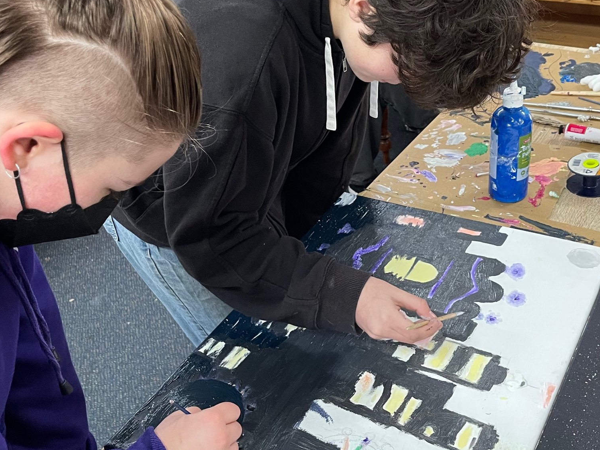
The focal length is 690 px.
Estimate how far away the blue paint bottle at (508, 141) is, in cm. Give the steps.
Opposite edges: (513, 81), (510, 202)
Real size: about 22.1 cm
Size in the image = sqrt((513 - 510)^2 + (202 - 81)^2) = 121 px
Distance = focal length * real size / size in the image = 690 * 22.1 / 121 = 126.0 cm
